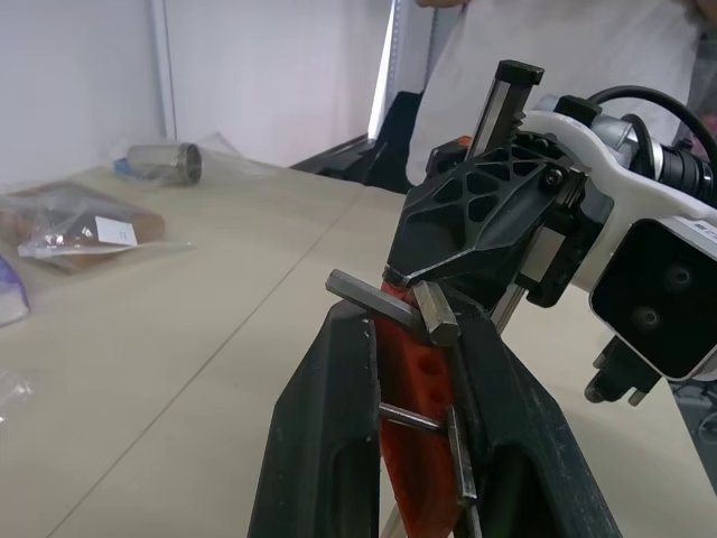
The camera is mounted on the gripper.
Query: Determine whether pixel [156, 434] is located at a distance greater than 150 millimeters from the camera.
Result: yep
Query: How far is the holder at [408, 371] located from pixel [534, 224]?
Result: approx. 72 millimeters
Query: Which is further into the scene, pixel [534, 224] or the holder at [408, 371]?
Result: pixel [534, 224]
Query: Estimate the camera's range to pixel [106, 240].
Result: approx. 434 millimeters
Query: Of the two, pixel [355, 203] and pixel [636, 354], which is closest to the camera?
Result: pixel [636, 354]
